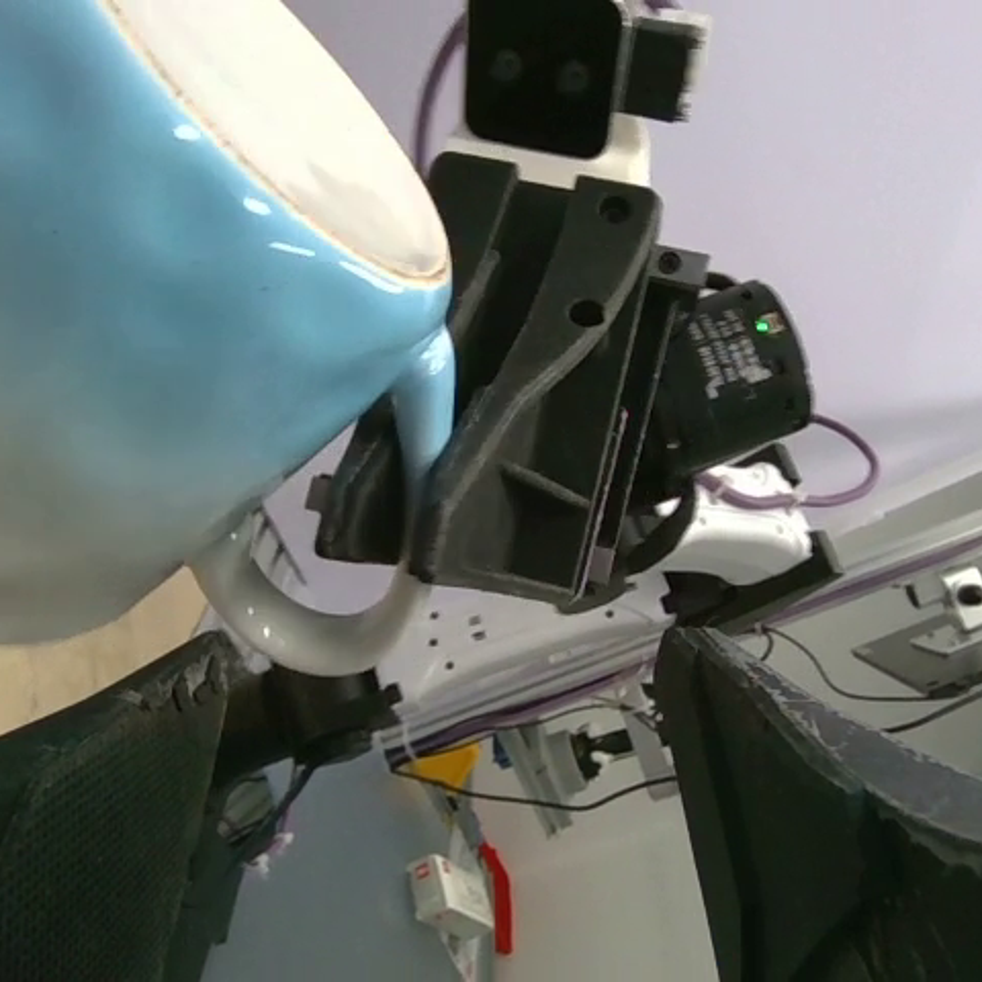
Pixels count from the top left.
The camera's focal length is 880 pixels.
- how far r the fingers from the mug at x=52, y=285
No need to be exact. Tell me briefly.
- It measures 0.08 m.
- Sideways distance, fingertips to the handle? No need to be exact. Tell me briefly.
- Probably 0.02 m left.
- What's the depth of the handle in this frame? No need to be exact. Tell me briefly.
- That's 0.14 m.
